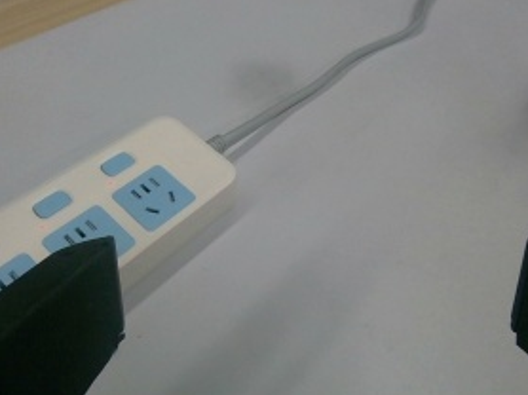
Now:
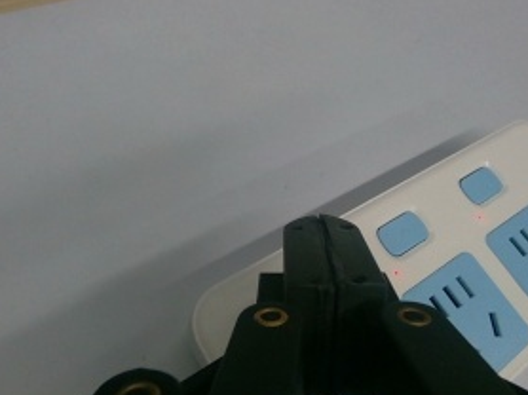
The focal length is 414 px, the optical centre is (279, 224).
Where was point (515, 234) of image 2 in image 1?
[136, 187]
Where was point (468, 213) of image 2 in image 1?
[103, 182]
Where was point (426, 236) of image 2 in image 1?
[69, 202]
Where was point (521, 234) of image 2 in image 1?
[140, 186]
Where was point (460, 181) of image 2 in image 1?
[101, 165]
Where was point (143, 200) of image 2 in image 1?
out of view
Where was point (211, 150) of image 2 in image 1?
out of view
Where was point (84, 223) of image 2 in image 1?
out of view
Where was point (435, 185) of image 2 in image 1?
[81, 171]
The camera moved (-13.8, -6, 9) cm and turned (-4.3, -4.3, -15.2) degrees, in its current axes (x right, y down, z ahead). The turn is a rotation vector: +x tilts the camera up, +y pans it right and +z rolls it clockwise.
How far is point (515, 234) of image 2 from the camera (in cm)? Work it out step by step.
Match in image 1: (136, 187)
Lens distortion: small
Corrected for the turn = (136, 187) rotated by (4.3, 4.3, 15.2) degrees = (187, 125)
Shift in x = 187 - 515 = -328 px
Pixels from centre = 187 - 279 = -92 px
Depth = (focal length * move right - pixels from centre * move ahead) / shift = (414 * (-13.8) - (-92) * 9) / (-328) = (-5713.2 - (-828)) / (-328) = -4885.2 / (-328) = 14.9 cm
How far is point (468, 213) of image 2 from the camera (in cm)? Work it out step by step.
Match in image 1: (103, 182)
Lens distortion: small
Corrected for the turn = (103, 182) rotated by (4.3, 4.3, 15.2) degrees = (157, 112)
Shift in x = 157 - 468 = -311 px
Pixels from centre = 157 - 279 = -122 px
Depth = (focal length * move right - pixels from centre * move ahead) / shift = (414 * (-13.8) - (-122) * 9) / (-311) = (-5713.2 - (-1098)) / (-311) = -4615.2 / (-311) = 14.8 cm
